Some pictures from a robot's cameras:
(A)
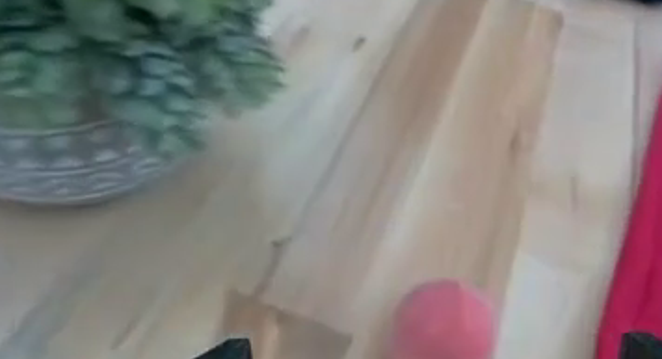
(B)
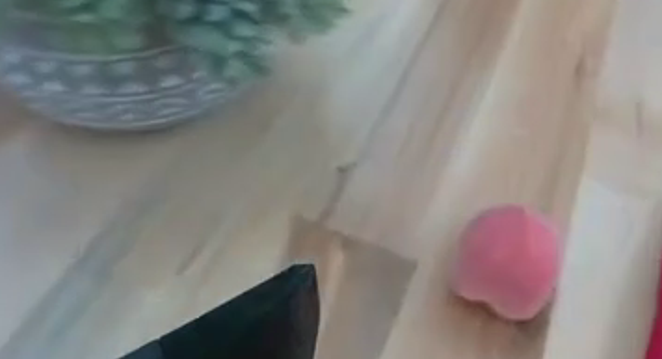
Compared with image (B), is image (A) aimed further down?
no

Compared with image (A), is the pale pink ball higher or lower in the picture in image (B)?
higher

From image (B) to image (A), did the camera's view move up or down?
up

